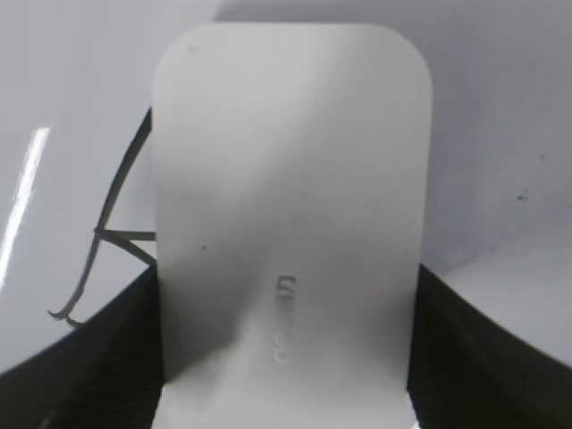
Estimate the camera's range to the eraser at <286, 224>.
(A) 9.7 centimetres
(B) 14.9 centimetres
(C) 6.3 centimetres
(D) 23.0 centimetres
(A) 9.7 centimetres
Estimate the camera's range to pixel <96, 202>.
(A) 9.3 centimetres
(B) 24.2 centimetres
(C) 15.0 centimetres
(C) 15.0 centimetres
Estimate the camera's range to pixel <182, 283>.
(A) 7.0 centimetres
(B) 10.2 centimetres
(B) 10.2 centimetres
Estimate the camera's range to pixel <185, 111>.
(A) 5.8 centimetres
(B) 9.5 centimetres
(B) 9.5 centimetres
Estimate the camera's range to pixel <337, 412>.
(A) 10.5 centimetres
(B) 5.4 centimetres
(A) 10.5 centimetres
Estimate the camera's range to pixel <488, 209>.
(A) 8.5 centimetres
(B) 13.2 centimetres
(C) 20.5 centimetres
(B) 13.2 centimetres
